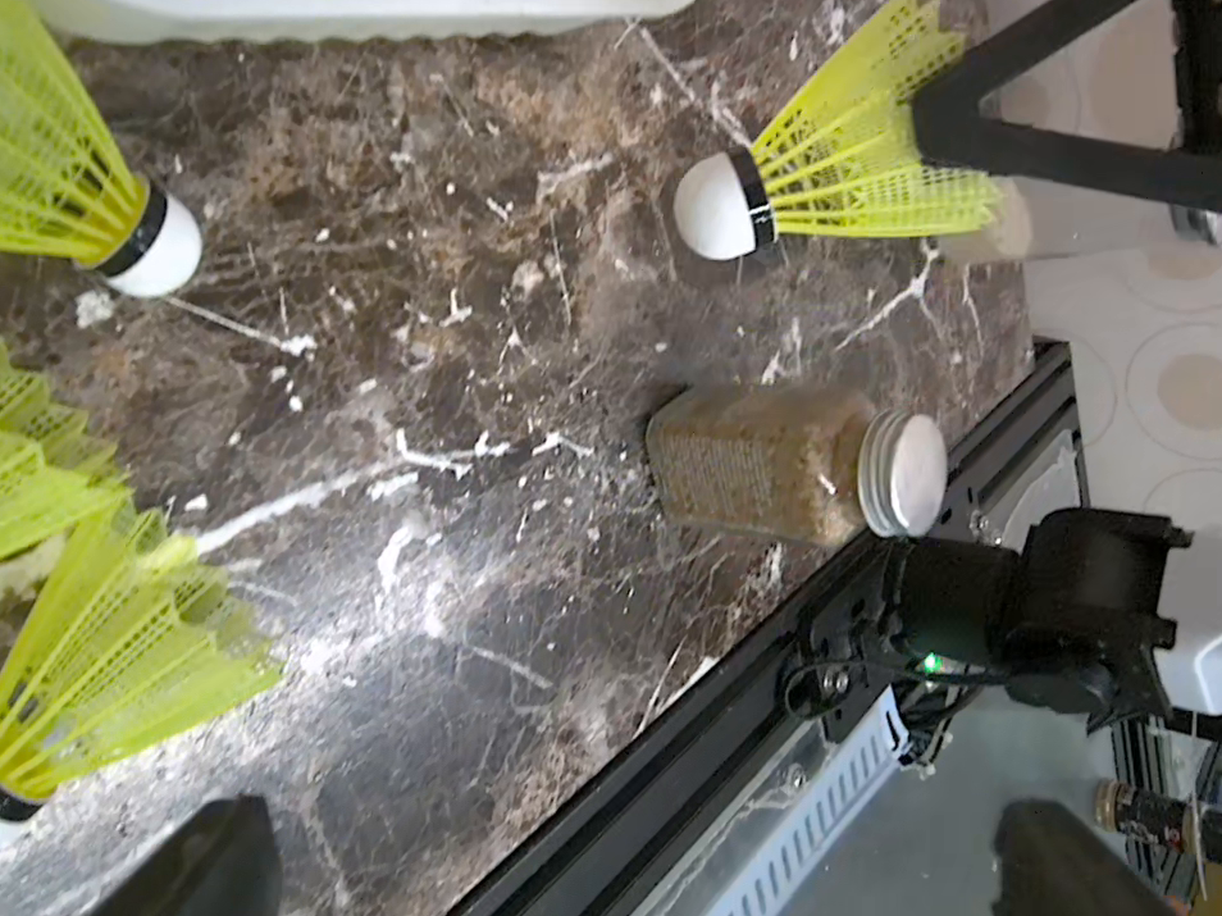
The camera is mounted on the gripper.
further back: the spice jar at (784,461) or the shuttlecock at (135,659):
The spice jar
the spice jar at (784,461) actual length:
0.119 meters
